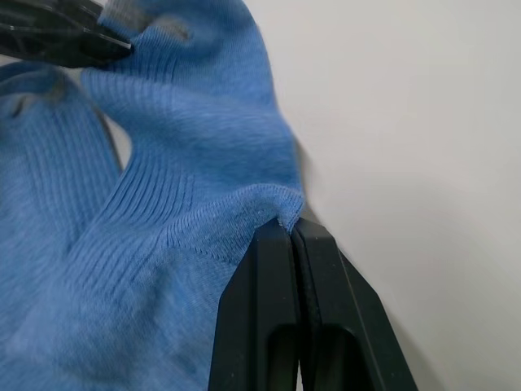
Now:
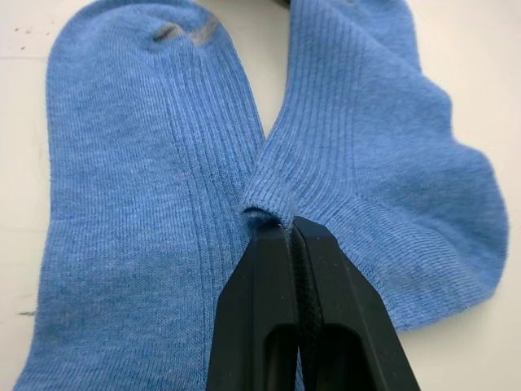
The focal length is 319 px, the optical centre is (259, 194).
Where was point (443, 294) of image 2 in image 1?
hidden
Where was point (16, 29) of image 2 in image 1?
out of view
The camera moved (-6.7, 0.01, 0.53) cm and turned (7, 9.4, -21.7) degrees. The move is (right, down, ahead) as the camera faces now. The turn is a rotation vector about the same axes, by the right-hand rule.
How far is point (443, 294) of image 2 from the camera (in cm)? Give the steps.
Same point in image 1: hidden, so can't triangulate
Depth by eye ≈ 9.8 cm
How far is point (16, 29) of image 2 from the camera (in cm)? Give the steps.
Same point in image 1: out of view, so can't triangulate
Depth by eye ≈ 13.3 cm
